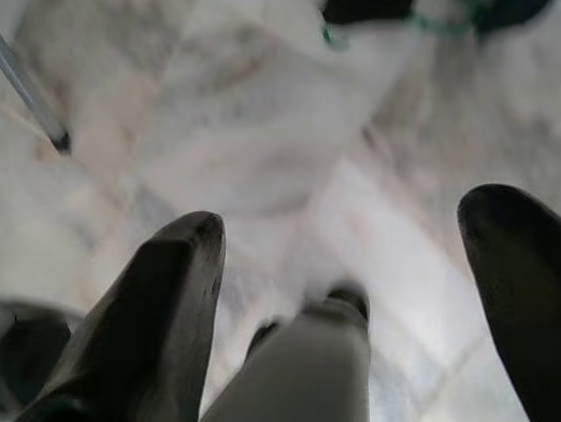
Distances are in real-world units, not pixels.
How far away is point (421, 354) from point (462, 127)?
0.328 meters

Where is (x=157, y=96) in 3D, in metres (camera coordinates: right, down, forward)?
(-0.206, -0.192, 0.725)

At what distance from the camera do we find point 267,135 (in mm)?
678

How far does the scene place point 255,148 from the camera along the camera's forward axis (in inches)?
26.76

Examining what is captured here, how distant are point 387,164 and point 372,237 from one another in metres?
0.109

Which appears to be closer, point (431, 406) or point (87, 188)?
point (431, 406)

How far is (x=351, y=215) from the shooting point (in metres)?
0.644

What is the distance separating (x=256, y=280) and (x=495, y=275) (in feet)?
1.936

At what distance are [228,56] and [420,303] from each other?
481 mm

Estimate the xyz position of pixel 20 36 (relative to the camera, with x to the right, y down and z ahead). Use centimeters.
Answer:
(-49.5, -33.3, 82.1)

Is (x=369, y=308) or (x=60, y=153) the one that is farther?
(x=60, y=153)

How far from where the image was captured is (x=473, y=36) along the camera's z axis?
2.069ft

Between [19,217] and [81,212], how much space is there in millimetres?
134

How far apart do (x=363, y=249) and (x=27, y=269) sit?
59.0 cm

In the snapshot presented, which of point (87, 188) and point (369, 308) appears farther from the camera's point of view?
point (87, 188)

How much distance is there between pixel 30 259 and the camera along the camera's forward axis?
0.761 meters

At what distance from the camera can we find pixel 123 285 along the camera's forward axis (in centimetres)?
6.6

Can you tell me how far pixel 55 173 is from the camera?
0.763 meters

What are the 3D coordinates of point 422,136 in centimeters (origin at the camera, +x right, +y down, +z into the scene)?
(20.6, -10.8, 63.4)

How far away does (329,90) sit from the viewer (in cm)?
66.4

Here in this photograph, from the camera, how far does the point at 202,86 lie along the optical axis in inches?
27.83
